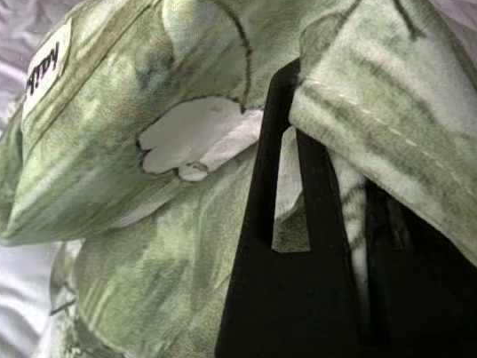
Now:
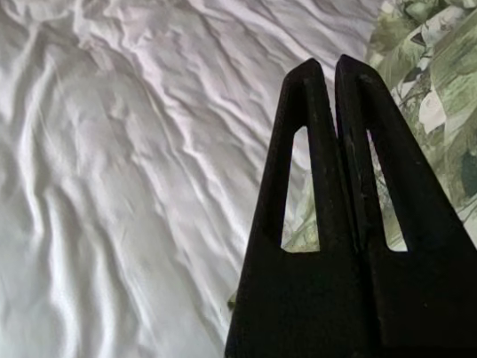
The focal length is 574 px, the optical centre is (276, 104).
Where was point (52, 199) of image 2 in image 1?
out of view
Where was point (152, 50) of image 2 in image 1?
out of view
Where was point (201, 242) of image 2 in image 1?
out of view
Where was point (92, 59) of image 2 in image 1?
out of view
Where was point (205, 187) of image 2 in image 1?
out of view
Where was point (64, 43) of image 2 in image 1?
out of view
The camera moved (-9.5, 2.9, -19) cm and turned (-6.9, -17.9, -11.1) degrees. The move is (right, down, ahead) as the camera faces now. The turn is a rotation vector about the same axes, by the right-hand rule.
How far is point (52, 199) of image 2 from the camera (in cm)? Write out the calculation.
In image 1: out of view, so can't triangulate
Depth by eye ≈ 58.5 cm
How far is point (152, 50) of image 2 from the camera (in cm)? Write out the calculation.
In image 1: out of view, so can't triangulate
Depth by eye ≈ 78.0 cm
